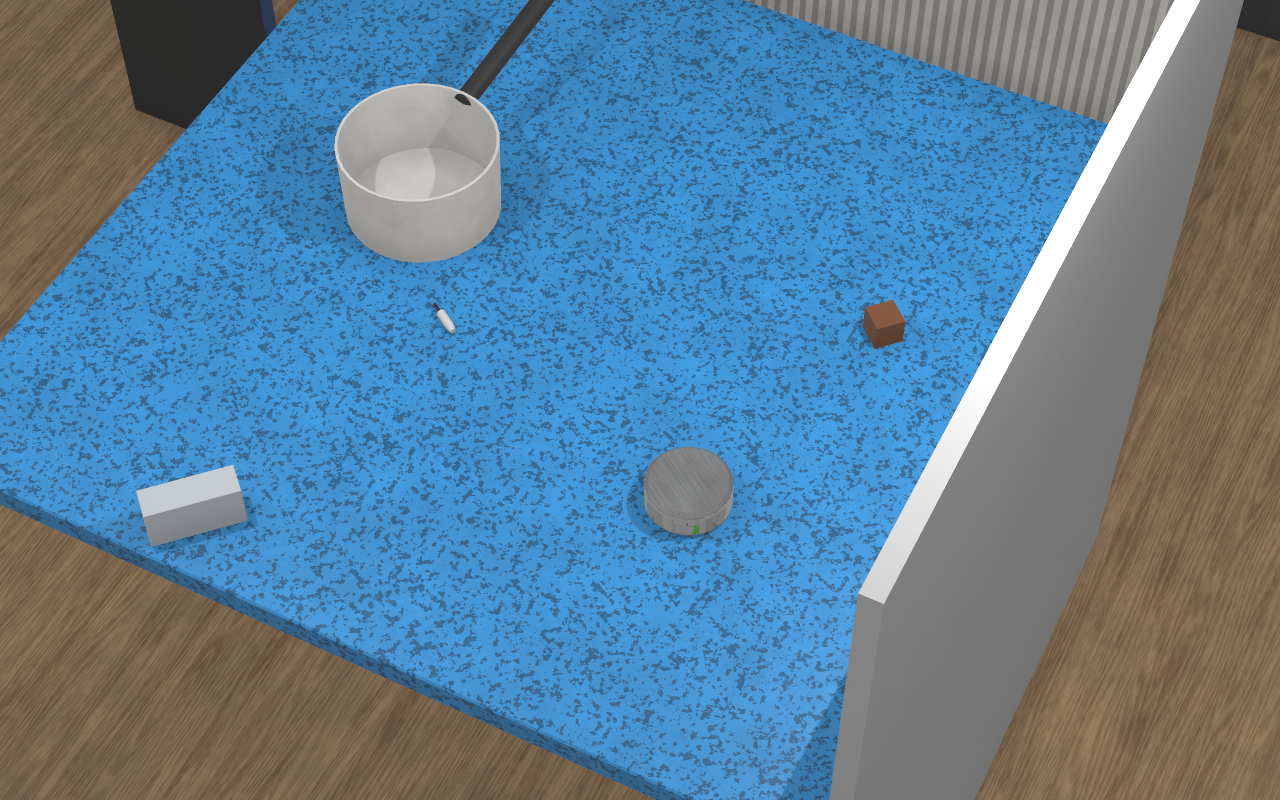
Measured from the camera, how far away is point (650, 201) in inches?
97.76

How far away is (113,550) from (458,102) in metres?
0.600

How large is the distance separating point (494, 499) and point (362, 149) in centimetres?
46.0

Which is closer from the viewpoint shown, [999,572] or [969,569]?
[969,569]

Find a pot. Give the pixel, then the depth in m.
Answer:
(427, 160), 2.514 m

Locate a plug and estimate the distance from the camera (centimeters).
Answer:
(445,319), 236.9 centimeters

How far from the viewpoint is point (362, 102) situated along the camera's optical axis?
2439mm

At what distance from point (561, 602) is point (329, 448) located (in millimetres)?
291

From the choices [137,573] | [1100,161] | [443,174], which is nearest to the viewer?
[1100,161]

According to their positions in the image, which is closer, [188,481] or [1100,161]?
[1100,161]

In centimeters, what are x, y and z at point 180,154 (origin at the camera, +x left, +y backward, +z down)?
(49.6, -252.4, -26.5)

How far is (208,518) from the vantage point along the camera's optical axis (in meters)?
2.202

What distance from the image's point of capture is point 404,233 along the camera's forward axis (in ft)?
7.851

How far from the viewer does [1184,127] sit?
2304 millimetres

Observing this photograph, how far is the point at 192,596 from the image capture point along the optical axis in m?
3.065

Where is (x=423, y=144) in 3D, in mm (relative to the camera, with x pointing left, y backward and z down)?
(234, -2521, -276)

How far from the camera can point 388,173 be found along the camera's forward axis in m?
2.502

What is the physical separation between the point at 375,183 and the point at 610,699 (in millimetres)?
683

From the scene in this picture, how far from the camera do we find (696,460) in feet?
7.307
